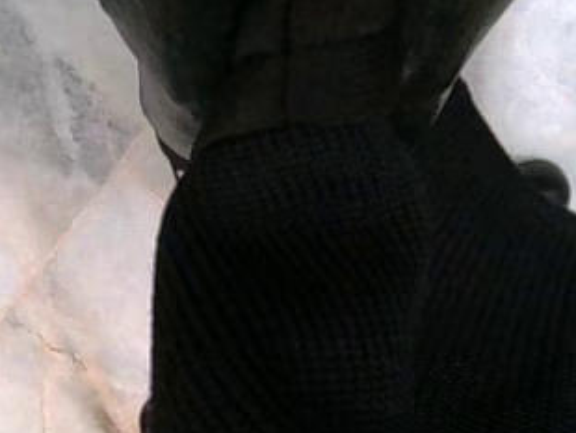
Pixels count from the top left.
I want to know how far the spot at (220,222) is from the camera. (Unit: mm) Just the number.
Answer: 60
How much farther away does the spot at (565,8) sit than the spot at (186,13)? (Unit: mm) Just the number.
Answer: 612
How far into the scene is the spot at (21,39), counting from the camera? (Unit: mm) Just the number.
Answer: 714
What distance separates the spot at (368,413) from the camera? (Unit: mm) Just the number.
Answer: 63
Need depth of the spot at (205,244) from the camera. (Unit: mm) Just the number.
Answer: 61
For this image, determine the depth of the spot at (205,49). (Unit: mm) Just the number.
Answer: 68
